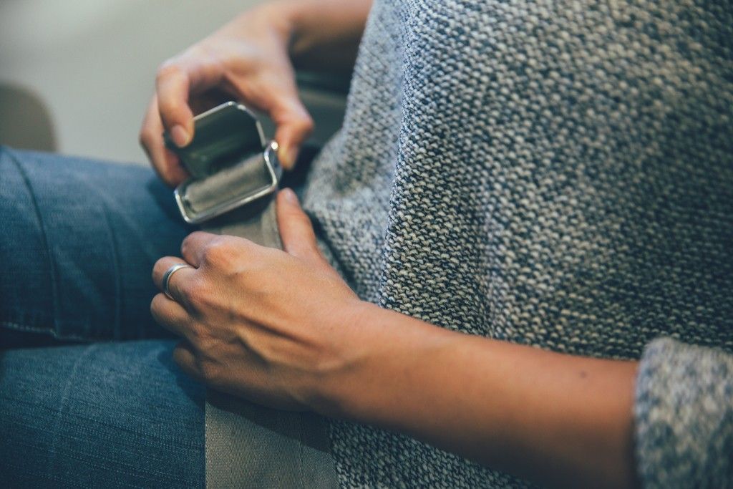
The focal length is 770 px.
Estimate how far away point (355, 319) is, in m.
0.314
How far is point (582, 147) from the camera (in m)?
0.294
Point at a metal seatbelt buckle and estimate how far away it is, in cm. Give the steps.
Position in the image: (225, 163)
Edges: (194, 222), (251, 114)
Size in the image = sqrt((251 - 194)^2 + (222 - 114)^2) = 122 px
Actual size: about 6.3 cm
Distance = focal length * actual size / size in the image = 770 * 6.3 / 122 = 39.8 cm
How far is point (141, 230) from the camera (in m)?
0.436
